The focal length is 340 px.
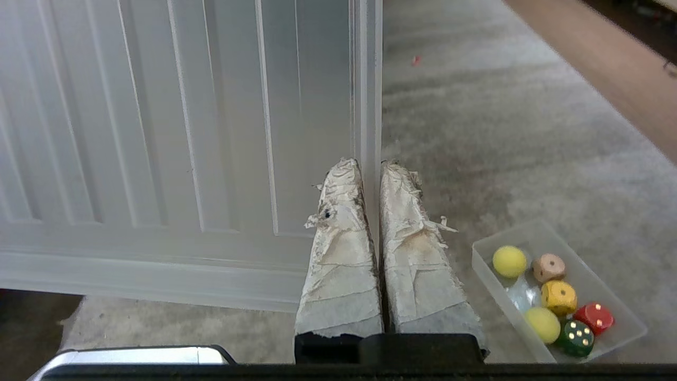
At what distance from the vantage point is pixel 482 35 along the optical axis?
1.408m

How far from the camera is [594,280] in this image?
65.0 cm

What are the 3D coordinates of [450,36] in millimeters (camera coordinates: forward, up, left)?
(1430, 662, -478)

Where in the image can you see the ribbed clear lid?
(185, 133)

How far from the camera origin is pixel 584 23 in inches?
54.74

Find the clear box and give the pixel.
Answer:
[619, 317]

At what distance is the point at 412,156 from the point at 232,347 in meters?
0.680

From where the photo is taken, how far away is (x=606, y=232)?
2.544 ft

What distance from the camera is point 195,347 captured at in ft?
1.535

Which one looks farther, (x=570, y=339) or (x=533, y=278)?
(x=533, y=278)

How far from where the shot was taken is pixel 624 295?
682 mm

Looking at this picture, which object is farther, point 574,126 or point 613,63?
point 613,63

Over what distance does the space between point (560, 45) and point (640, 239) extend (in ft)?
2.909

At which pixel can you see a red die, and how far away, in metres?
(595, 317), 0.615 metres

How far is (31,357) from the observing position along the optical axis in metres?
0.742

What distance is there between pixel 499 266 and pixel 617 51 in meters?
1.104

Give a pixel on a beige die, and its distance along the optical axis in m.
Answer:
(548, 268), 0.683 m

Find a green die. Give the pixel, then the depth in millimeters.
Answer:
(576, 337), 599 millimeters

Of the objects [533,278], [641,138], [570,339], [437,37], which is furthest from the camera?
[437,37]

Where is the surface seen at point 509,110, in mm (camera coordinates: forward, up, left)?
(1084, 263, -550)

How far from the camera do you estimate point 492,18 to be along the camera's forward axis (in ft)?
4.898

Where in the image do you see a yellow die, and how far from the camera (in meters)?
(558, 298), 0.646 meters

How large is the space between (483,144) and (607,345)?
580mm
